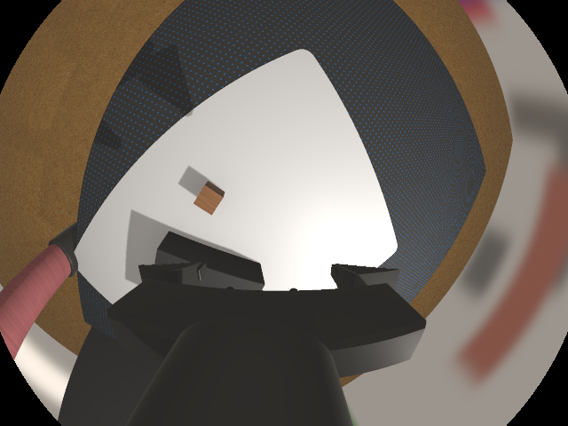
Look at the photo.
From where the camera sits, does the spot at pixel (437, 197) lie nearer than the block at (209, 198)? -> Nope
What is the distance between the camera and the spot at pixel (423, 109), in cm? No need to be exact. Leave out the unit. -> 27
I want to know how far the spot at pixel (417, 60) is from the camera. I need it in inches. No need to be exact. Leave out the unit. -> 9
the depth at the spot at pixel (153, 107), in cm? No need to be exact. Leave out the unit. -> 19
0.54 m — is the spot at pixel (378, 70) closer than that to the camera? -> Yep
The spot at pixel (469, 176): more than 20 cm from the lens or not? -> Yep
